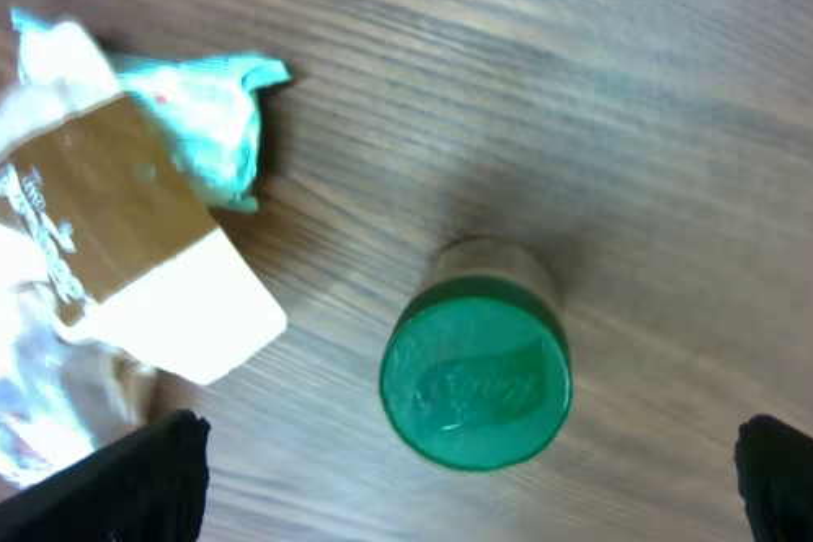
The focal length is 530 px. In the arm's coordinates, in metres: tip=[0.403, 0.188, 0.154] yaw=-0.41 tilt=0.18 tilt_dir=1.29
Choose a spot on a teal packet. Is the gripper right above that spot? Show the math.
Teal packet: at (198, 93)
Going straight down, the gripper lands at: (492, 287)
Gap right in the image ~ -0.117 m
Gap up in the image ~ 0.063 m
Image right, in the arm's axes = (cos(yaw), sin(yaw)) = (cos(-0.41), sin(-0.41)) = (0.917, -0.399)
Image up, in the arm's axes = (-sin(yaw), cos(yaw)) = (0.399, 0.917)
Move = gap right * image right + gap up * image up = -0.117 * (0.917, -0.399) + 0.063 * (0.399, 0.917) = (-0.082, 0.104) m
Goal = tip + move = (0.403, 0.188) + (-0.082, 0.104) = (0.321, 0.292) m
Length of the move = sqrt((-0.082)**2 + 0.104**2) = 0.132 m
Lined up (within 0.02 m)? 0.132 >= 0.02, so no
